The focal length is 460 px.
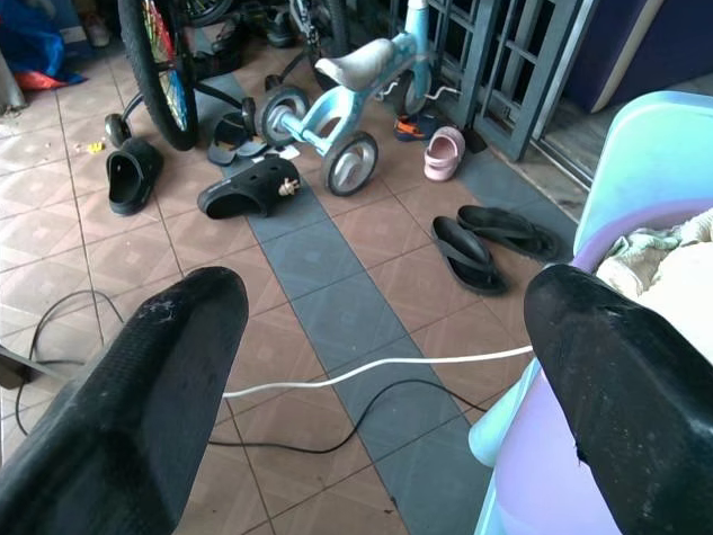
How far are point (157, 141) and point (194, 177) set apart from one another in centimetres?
20.4

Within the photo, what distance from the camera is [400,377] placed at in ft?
2.960

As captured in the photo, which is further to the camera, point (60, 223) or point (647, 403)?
point (60, 223)

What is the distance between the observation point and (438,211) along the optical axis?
115.9cm

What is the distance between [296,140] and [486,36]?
56.7 cm

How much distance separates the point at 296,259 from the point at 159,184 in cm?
46.3

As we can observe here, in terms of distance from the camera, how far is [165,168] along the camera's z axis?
4.138ft

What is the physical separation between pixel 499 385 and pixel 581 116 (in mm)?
909

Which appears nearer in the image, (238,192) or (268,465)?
(268,465)

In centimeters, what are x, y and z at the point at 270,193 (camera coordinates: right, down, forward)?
(-21.0, -18.2, 112.6)

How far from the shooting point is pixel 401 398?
0.878 meters

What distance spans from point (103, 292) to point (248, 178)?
41.8 centimetres

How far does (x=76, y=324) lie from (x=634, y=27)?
1.516 meters

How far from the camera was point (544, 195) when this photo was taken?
1178 millimetres

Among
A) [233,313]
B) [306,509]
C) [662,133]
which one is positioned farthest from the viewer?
[306,509]

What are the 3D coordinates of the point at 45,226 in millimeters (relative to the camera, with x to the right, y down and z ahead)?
(-776, -101, 1138)

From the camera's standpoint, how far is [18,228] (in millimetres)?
1139

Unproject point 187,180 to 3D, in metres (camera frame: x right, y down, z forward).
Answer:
(-0.455, -0.233, 1.232)

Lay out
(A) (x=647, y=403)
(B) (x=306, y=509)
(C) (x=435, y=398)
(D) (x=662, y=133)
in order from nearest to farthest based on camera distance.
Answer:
(A) (x=647, y=403), (D) (x=662, y=133), (B) (x=306, y=509), (C) (x=435, y=398)

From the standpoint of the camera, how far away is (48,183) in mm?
1230

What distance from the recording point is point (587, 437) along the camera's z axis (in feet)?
0.256

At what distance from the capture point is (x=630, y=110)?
1.218 feet

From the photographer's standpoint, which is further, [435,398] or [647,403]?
[435,398]
